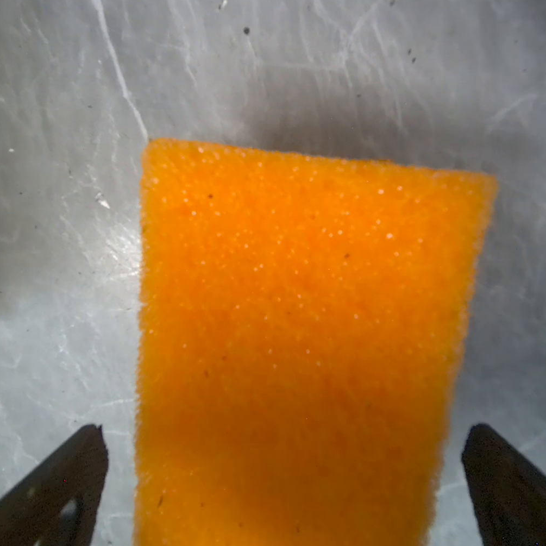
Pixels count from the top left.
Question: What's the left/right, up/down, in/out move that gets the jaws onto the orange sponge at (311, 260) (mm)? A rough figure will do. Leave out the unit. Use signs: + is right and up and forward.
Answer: +3, +51, +3

